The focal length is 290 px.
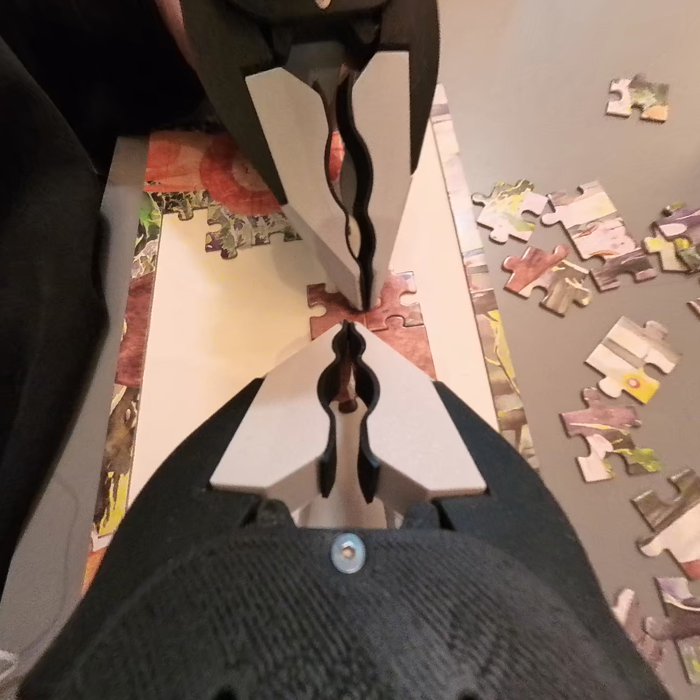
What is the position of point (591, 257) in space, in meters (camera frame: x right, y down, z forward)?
(0.136, -0.052, 0.166)

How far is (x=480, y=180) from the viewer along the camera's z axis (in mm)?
185

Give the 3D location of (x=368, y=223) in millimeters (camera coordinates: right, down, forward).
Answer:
(8, -58, 134)

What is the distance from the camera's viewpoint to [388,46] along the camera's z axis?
10.8cm

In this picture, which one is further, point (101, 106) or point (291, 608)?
point (101, 106)

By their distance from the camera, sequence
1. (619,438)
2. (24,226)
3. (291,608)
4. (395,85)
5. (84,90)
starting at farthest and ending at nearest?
(84,90) > (24,226) > (619,438) > (395,85) > (291,608)

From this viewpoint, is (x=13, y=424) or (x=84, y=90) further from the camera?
(x=84, y=90)

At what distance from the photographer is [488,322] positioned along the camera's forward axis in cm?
15.9

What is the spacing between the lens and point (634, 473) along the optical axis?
13.3 cm

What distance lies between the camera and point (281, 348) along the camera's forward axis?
0.164 m

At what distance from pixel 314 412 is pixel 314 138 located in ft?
0.340

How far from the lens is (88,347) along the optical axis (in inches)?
6.59

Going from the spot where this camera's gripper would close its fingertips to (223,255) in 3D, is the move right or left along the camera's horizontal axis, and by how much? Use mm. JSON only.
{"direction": "left", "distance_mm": 79}

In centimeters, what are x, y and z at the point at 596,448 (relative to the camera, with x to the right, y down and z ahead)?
(11.5, 4.6, 13.7)

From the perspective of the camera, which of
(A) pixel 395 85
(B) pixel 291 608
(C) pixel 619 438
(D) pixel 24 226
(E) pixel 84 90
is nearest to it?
(B) pixel 291 608

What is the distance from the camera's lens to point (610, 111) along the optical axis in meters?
0.191

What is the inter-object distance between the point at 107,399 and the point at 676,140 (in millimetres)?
372

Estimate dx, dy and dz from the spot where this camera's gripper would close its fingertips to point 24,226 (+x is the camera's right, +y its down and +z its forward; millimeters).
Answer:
(-178, -53, 8)

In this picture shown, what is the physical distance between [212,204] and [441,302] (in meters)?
0.163

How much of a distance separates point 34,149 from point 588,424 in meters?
0.325

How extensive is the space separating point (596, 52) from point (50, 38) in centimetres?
35.6

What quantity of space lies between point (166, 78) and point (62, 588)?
0.300 meters

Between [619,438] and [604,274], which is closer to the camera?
[619,438]

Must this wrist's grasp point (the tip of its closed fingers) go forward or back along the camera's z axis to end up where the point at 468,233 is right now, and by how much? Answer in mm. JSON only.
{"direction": "forward", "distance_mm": 23}

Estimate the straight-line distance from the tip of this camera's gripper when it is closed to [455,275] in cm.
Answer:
6.9

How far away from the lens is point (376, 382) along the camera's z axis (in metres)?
0.095

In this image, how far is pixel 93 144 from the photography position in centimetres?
21.7
